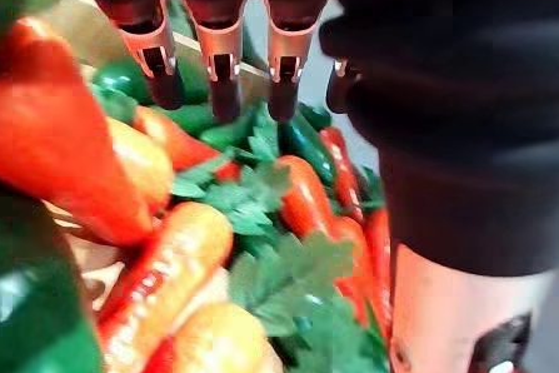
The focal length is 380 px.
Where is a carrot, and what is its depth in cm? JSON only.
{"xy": [193, 240], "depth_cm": 21.4}
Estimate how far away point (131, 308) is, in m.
0.17
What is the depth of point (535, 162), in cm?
5.6
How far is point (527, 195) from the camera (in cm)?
6.1
